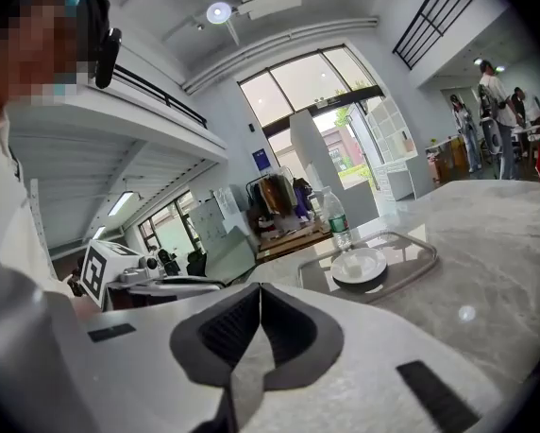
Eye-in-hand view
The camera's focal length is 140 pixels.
Is the camera more than 1 m away from point <378, 113>? Answer yes or no. -> Yes.
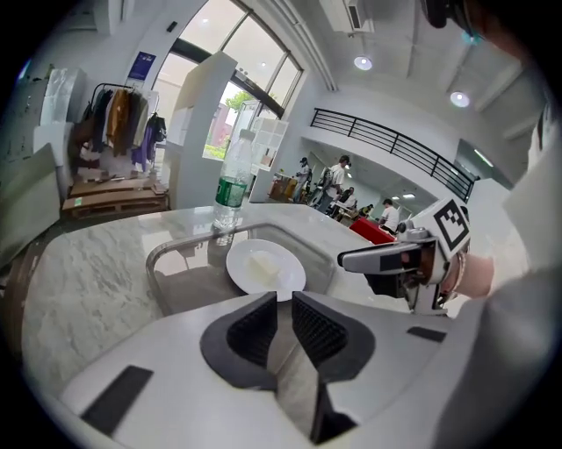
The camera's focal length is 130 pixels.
Is the camera more than 13 m away from point <376, 197>? Answer yes or no. -> No.
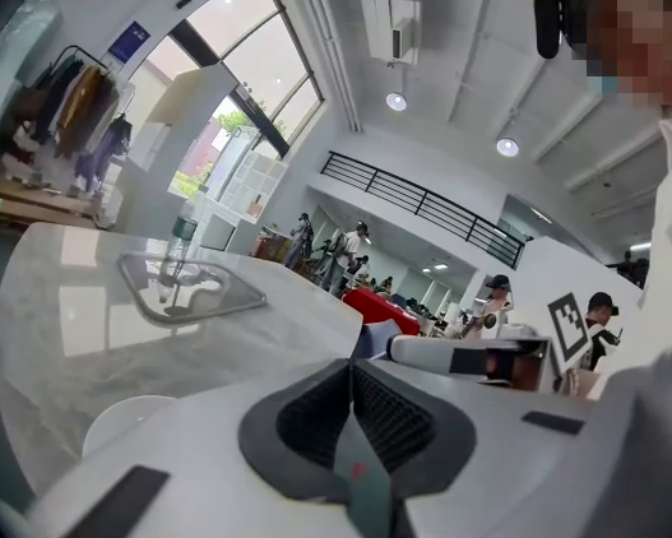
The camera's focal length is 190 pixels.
Is the camera more than 2 m away from point <315, 309>? Answer yes or no. -> No.
